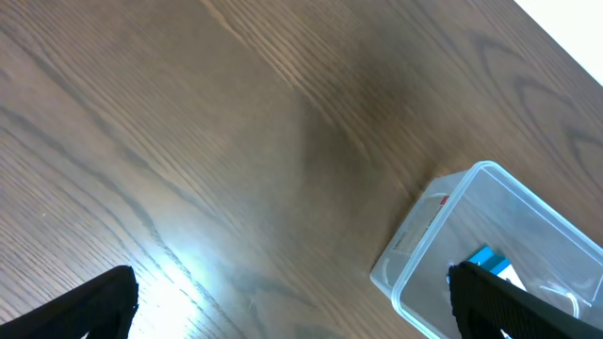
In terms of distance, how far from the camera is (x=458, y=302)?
93 mm

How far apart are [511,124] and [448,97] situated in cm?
10.5

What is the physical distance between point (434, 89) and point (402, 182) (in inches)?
5.59

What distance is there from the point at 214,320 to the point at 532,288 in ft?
1.388

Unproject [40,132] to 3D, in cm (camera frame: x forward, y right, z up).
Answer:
(34.5, -30.0, 4.3)

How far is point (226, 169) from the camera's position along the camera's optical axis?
1.223 ft

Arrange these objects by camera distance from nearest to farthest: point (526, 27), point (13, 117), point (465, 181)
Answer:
point (465, 181) → point (13, 117) → point (526, 27)

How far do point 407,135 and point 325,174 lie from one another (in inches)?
5.01

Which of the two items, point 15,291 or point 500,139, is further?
point 500,139

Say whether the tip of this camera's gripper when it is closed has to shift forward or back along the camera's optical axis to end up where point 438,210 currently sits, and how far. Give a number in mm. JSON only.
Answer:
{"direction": "forward", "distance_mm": 221}

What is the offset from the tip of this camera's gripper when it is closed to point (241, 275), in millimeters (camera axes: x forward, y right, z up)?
(266, -73, -91)

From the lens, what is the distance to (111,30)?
1.216 ft

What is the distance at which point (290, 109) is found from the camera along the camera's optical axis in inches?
15.51

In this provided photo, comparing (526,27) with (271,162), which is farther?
(526,27)

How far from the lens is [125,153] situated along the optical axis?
0.357 m

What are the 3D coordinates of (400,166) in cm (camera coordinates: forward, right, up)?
(40.8, 12.9, 0.5)

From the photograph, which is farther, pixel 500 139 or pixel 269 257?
pixel 500 139

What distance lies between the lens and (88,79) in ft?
1.180

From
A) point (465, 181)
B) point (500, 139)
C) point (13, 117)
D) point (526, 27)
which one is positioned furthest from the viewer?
point (526, 27)

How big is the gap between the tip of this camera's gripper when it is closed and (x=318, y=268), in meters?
0.295

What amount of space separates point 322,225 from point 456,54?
31.6cm

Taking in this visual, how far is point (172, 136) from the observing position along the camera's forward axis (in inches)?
14.47

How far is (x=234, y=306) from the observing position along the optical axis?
0.356 m

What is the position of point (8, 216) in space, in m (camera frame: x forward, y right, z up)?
(0.331, -0.323, -0.051)

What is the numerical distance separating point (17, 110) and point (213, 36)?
0.782 feet

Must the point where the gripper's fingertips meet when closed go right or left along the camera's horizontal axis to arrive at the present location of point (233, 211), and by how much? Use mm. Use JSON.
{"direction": "left", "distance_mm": 84}

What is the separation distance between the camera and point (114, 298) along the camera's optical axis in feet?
0.263
